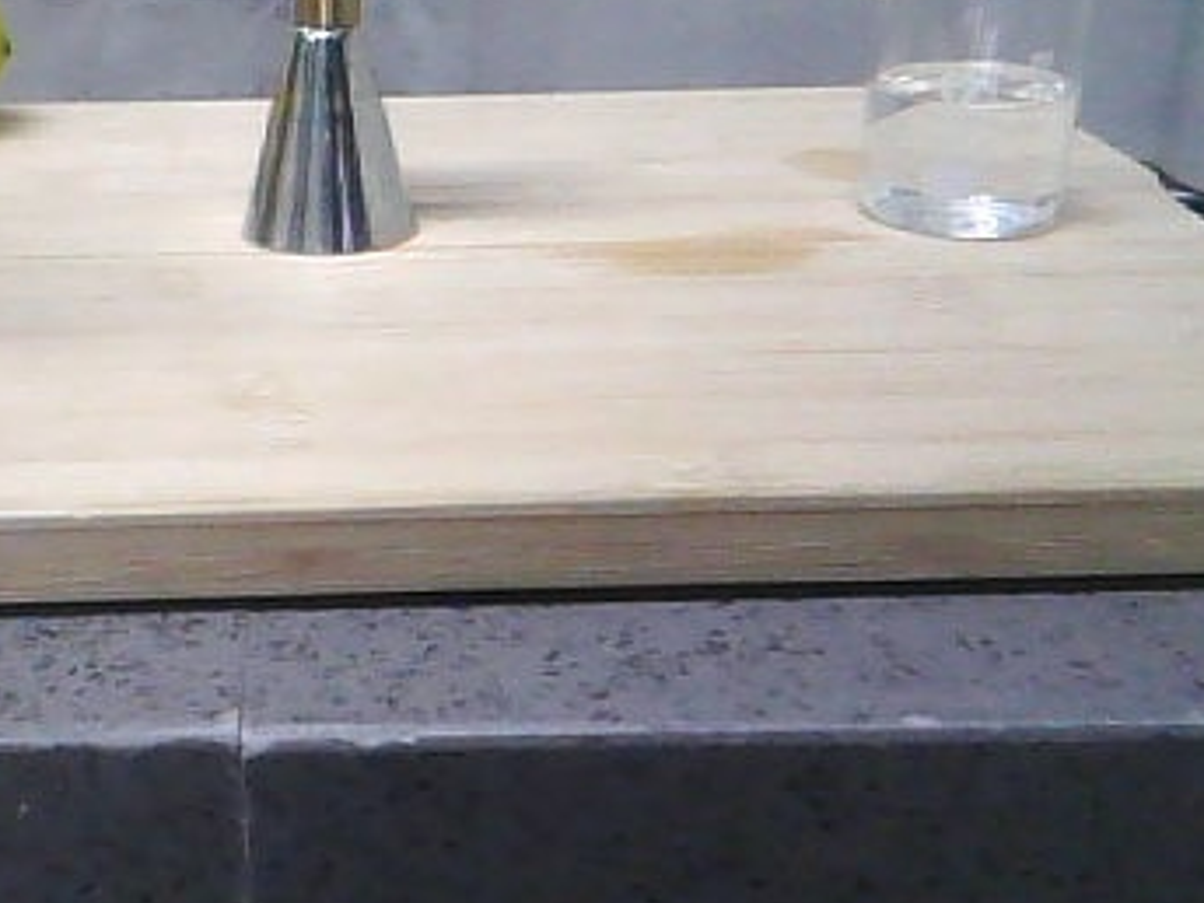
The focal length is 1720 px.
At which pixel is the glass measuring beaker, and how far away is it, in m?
(964, 141), 0.373 m
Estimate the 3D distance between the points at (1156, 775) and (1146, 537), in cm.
4.3
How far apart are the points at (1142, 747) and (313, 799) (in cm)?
11.8
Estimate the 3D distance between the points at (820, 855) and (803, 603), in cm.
4.2
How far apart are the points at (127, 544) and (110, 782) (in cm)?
3.9
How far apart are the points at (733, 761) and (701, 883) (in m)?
0.021
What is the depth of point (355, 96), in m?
0.382
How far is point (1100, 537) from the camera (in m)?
0.272
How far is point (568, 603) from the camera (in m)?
0.272
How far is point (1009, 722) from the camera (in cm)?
24.5
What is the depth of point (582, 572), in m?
0.271
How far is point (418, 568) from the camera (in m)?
0.270
